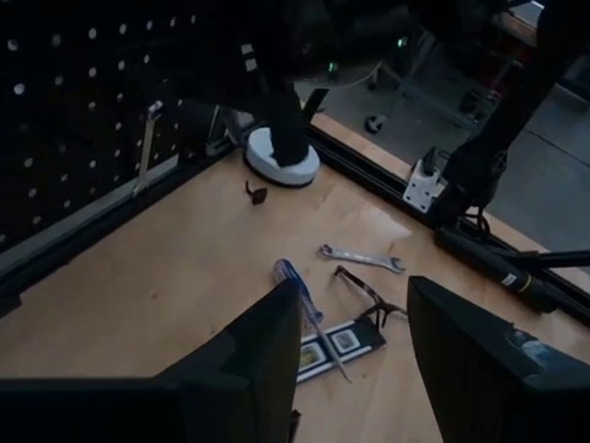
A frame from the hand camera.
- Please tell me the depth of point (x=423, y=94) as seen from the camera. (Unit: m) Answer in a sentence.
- Measured from the camera, point (x=423, y=94) is 3.396 meters away.
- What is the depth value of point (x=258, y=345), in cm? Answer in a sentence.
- In this image, the depth of point (x=258, y=345) is roughly 6.7 centimeters.
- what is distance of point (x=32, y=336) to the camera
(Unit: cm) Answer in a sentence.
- From where the picture was taken, point (x=32, y=336) is about 35.7 centimeters away.
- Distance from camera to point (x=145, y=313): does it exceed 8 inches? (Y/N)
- Y
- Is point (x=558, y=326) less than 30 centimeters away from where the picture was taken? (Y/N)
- N
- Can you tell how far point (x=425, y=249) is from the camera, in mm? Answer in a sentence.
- From the lens, point (x=425, y=249) is about 665 millimeters away.
